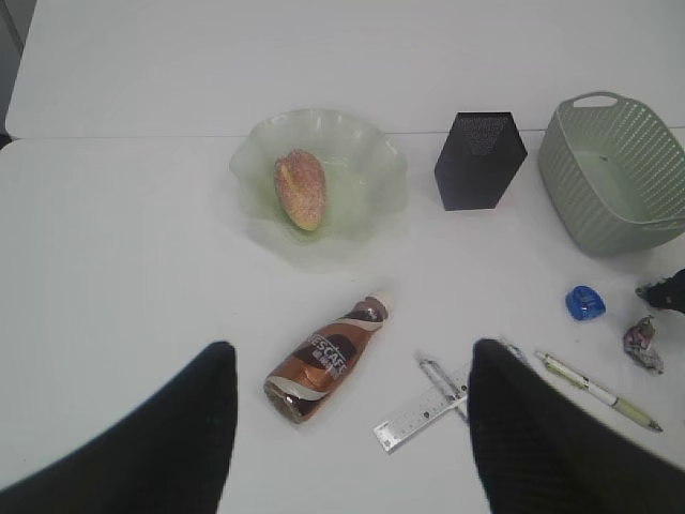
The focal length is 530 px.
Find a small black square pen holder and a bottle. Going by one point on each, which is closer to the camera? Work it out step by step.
Small black square pen holder: at (478, 176), depth ≈ 64.6 cm
Bottle: at (313, 372), depth ≈ 50.3 cm
Comparison: 50.3 < 64.6
Closer to the camera: bottle
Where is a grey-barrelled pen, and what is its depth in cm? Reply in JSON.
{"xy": [634, 412], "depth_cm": 57.4}
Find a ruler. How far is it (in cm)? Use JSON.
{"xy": [405, 422], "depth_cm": 54.5}
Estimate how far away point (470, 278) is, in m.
0.648
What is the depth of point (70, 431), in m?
0.506
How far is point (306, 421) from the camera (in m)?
0.535
